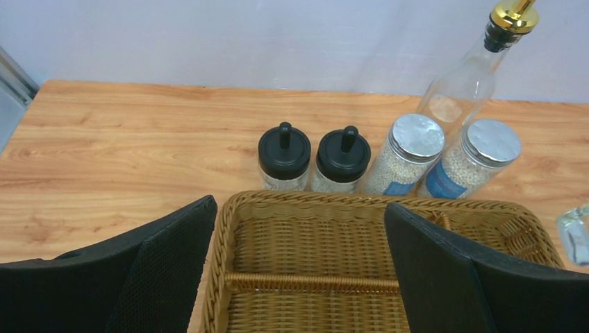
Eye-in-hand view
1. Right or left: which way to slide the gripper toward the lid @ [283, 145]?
It's left for the lid @ [283, 145].
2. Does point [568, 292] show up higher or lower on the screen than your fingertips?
Point [568, 292] is lower in the picture.
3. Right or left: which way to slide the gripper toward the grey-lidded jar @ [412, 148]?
It's right for the grey-lidded jar @ [412, 148].
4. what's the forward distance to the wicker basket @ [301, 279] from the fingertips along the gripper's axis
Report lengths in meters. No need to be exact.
0.03 m ahead.
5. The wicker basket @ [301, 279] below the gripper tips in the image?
Yes.
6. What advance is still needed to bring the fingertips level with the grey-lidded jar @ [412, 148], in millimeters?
133 mm.
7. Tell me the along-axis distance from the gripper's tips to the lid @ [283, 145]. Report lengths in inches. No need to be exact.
I'd say 6 in.
